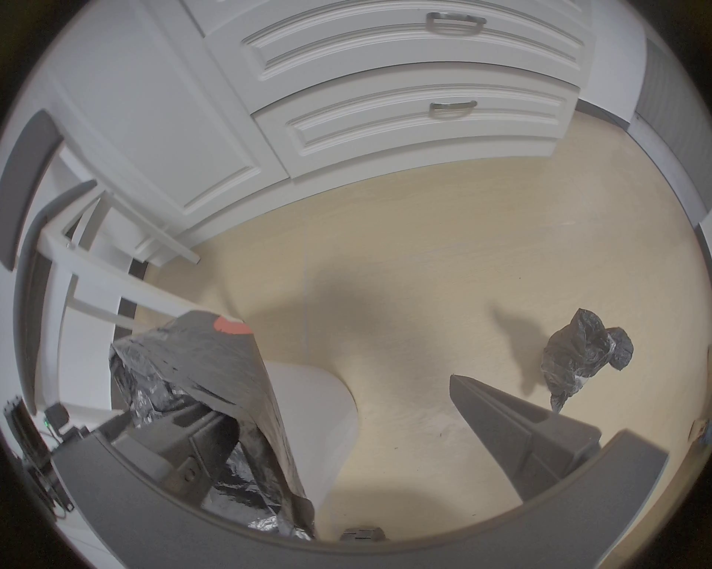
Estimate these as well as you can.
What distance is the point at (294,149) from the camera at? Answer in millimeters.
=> The depth is 361mm.
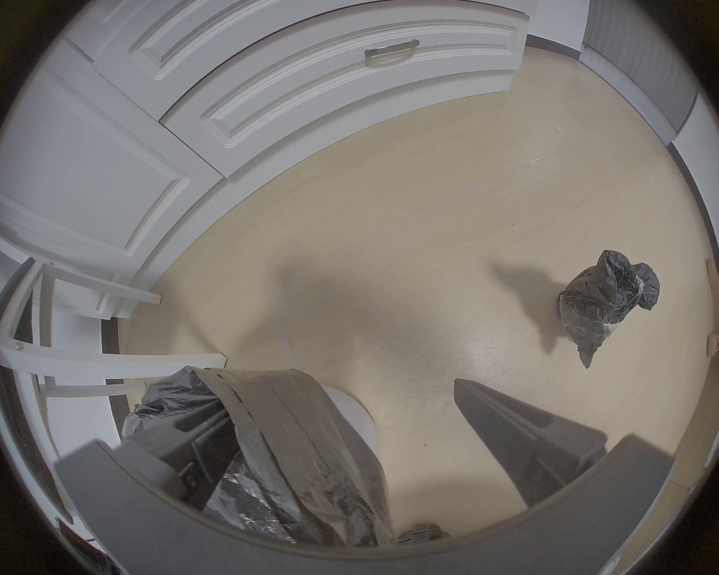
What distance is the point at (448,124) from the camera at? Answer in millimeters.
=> The depth is 328mm.
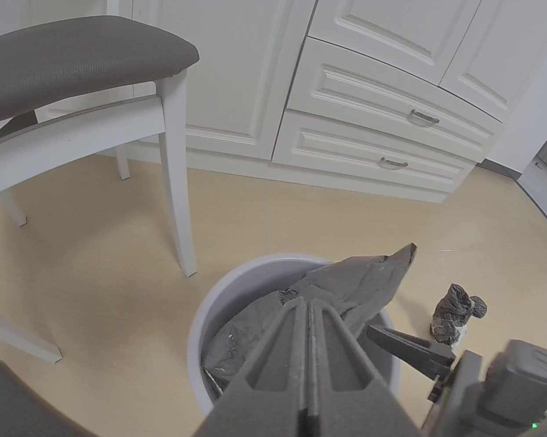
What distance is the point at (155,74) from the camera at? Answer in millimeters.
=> The depth is 158mm.
